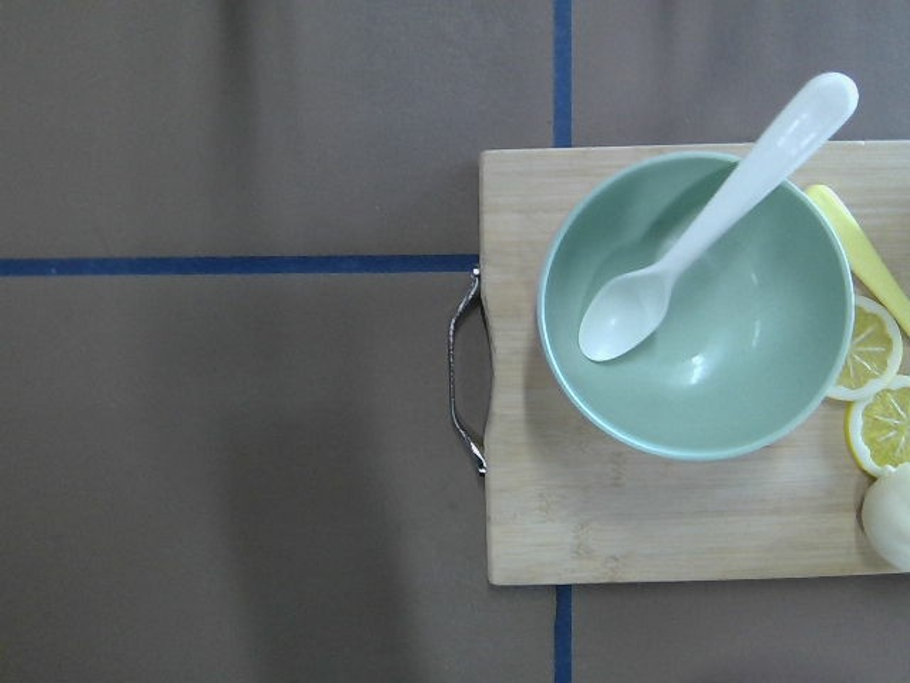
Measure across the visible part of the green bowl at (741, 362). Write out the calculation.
Actual size ≈ 13.4 cm
Opposite edges: (554, 242), (837, 373)
Apparent size = √((837 - 554)² + (373 - 242)²) = 312 px
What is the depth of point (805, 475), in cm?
36.0
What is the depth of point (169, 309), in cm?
37.3
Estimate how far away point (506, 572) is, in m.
0.36
